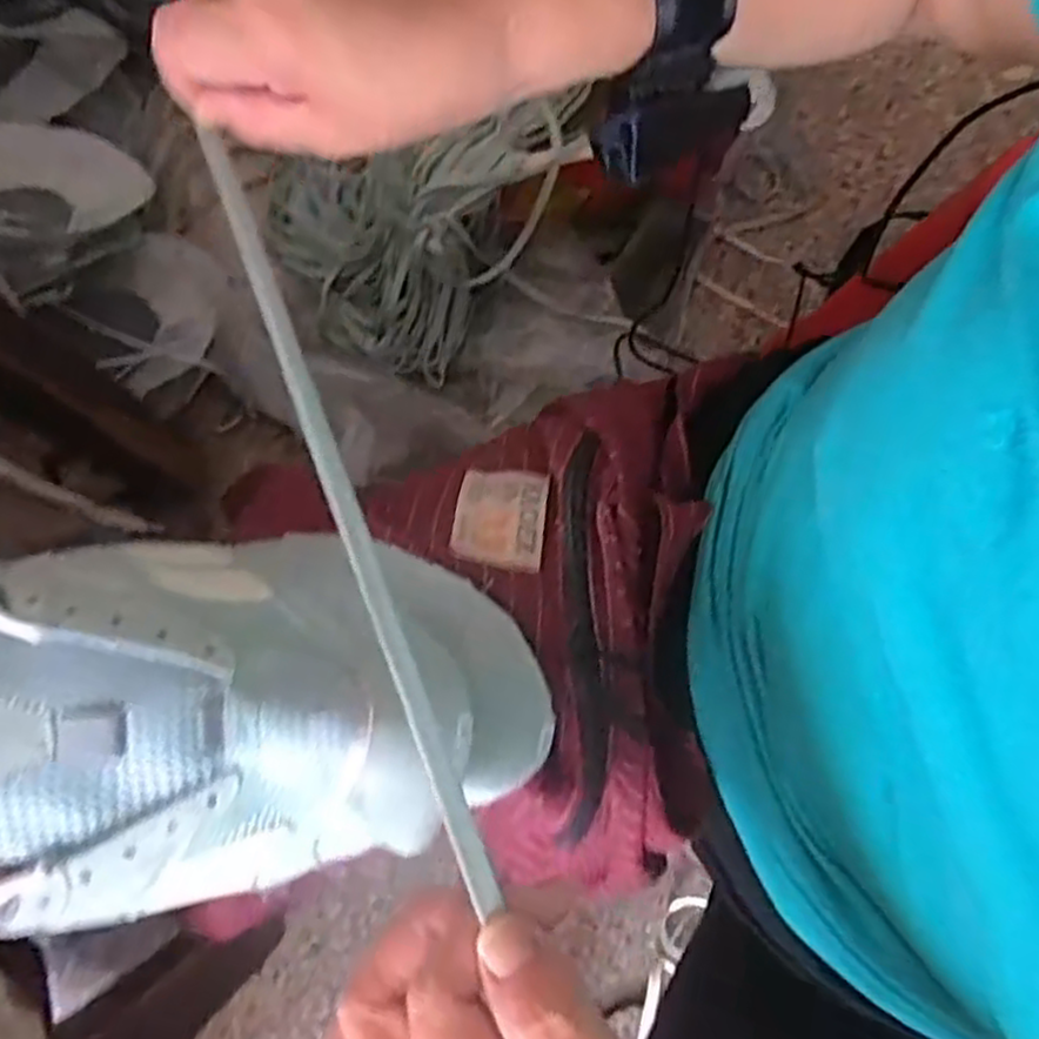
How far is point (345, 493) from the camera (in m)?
0.280
